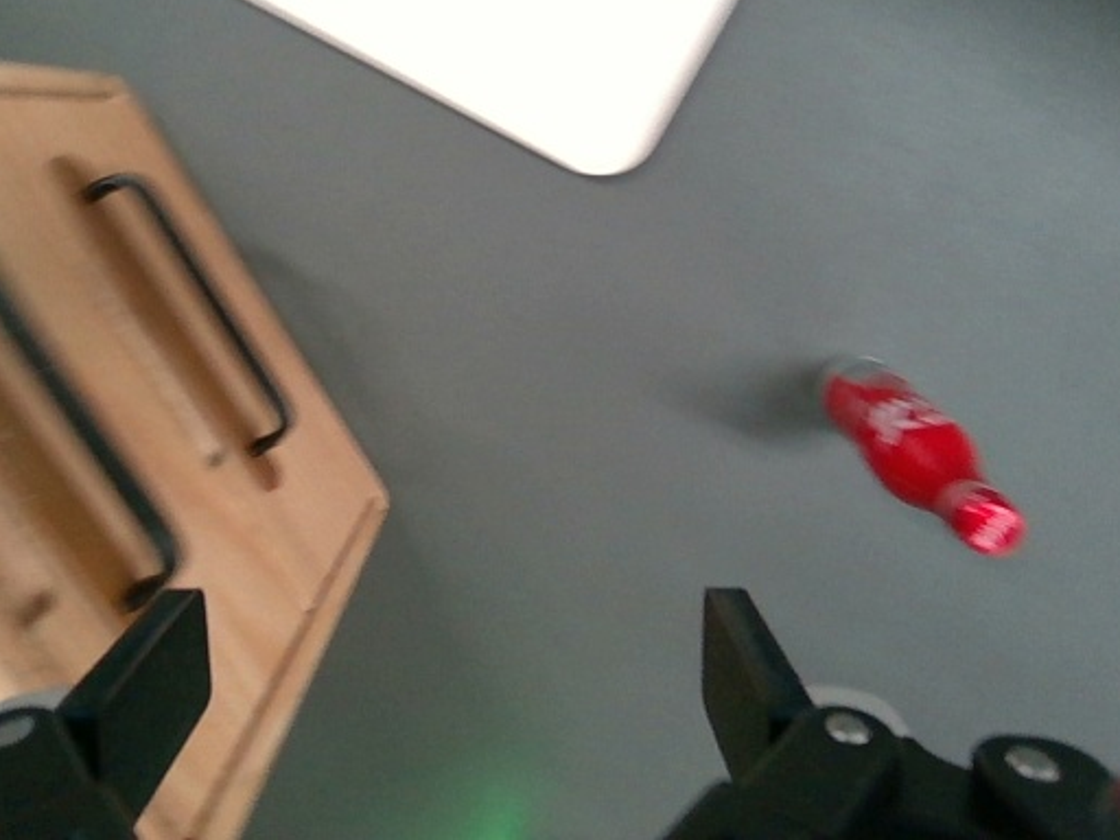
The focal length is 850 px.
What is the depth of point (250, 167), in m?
0.562
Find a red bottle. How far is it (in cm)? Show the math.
Location: (917, 451)
Edges: (893, 491), (953, 421)
Apparent span = √((953 - 893)² + (491 - 421)²) = 92 px
Real span ≈ 5.2 cm
Distance from the camera = focal length × real span / apparent span = 850 × 5.2 / 92 = 48.0 cm
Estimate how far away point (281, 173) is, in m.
0.561
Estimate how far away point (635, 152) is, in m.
0.540
